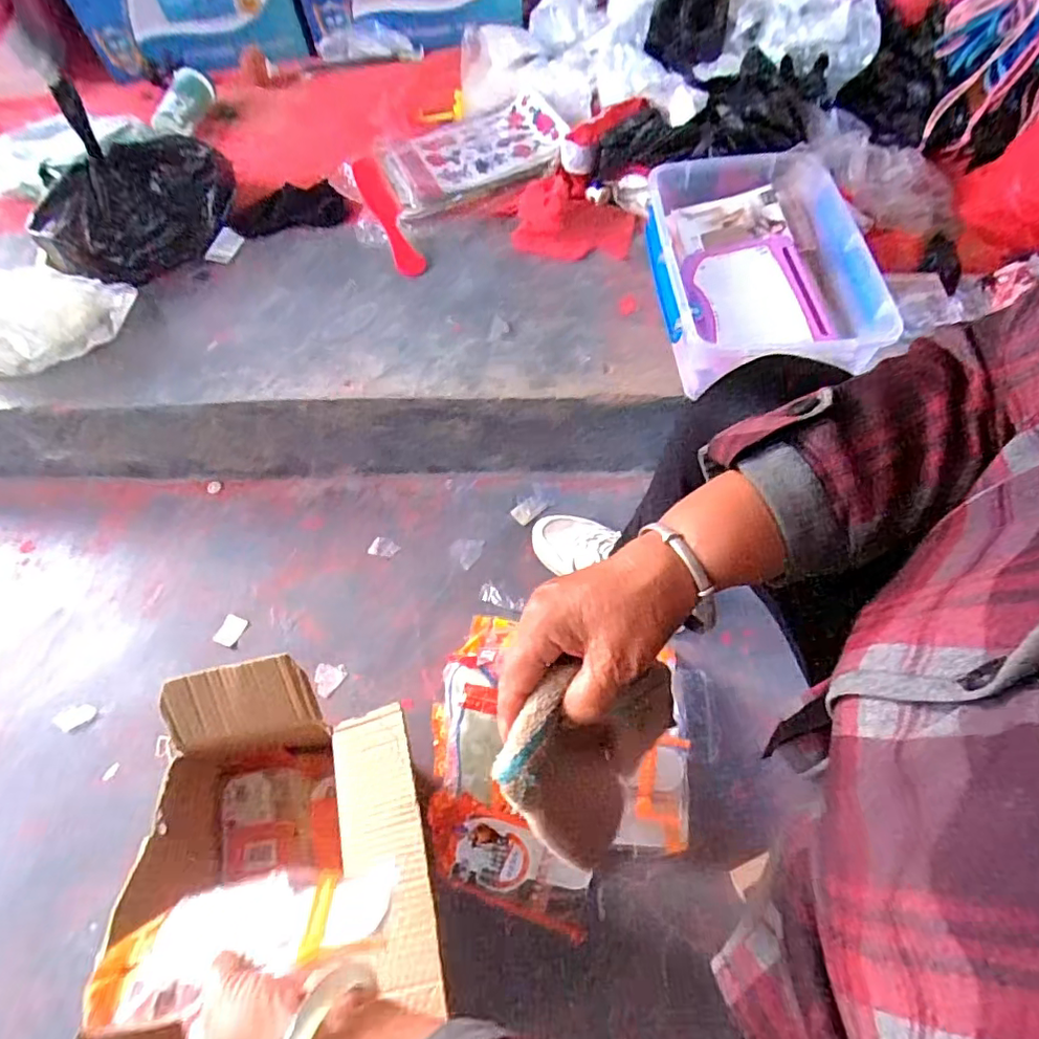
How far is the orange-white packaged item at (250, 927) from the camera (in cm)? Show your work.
Endpoints: (82, 1001), (399, 872)
True size ≈ 21.9 cm
Apparent size = √((399 − 82)² + (1001 − 872)²) = 342 px
Focal length ≈ 590 px
Depth = focal length × true size ÷ apparent size = 590 × 21.9 ÷ 342 = 37.8 cm
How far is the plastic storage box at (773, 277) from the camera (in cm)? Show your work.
Endpoints: (655, 293), (872, 255)
True size ≈ 29.6 cm
Apparent size = √((872 − 655)² + (293 − 255)²) = 220 px
Depth = focal length × true size ÷ apparent size = 590 × 29.6 ÷ 220 = 79.4 cm
